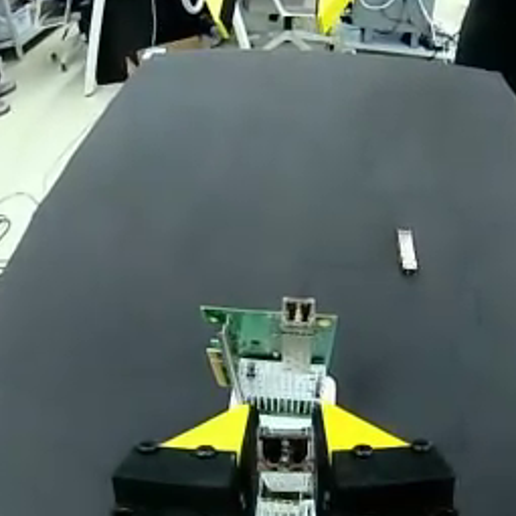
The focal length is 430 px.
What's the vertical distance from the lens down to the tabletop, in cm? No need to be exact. Roughly 31 centimetres
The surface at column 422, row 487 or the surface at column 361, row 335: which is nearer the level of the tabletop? The surface at column 361, row 335
